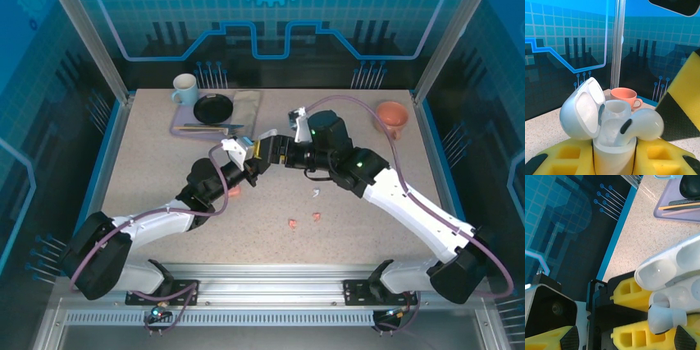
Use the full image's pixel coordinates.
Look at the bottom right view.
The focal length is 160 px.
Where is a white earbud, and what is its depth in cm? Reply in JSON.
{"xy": [666, 319], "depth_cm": 9.6}
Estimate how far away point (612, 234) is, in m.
0.773
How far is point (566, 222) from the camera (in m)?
0.641
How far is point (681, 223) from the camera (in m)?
0.474
